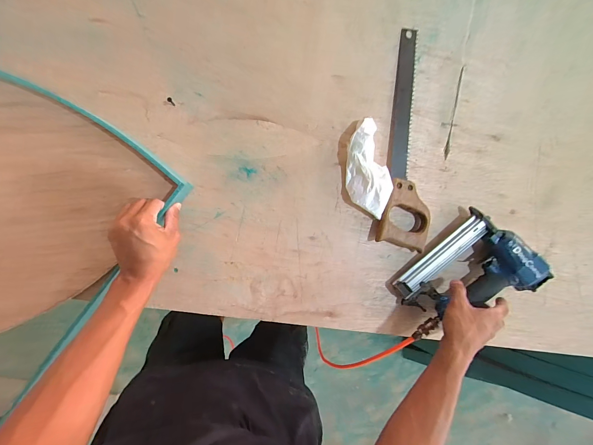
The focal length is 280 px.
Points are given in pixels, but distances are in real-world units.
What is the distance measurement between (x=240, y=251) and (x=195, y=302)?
0.122 meters

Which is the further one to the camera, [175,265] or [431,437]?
[175,265]

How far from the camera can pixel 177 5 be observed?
0.455 m

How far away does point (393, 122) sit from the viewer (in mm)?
498

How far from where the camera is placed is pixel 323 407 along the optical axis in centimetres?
134.9

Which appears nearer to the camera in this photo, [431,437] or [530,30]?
[431,437]

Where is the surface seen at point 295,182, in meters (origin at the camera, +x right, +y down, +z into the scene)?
(-0.001, -0.071, 0.494)

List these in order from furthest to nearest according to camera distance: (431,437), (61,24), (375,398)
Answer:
(375,398) → (61,24) → (431,437)

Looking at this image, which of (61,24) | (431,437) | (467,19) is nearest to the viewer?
(431,437)

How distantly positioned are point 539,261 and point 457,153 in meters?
0.224

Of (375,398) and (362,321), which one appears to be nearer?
(362,321)

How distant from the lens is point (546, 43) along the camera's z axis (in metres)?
0.510

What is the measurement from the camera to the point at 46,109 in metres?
0.439

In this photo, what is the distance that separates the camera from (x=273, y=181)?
48.9 cm

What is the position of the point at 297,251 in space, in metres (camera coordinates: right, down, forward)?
(0.001, 0.051, 0.503)

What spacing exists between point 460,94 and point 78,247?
2.327 ft

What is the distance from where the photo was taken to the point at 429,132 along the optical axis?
19.81 inches

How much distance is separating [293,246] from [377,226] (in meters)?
0.154

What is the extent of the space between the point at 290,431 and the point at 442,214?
441 mm

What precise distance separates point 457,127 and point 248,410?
0.587 meters

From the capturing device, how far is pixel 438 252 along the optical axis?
49.7cm

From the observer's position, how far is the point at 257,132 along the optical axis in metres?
0.481

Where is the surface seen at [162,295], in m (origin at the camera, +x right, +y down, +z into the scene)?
(-0.235, 0.129, 0.491)
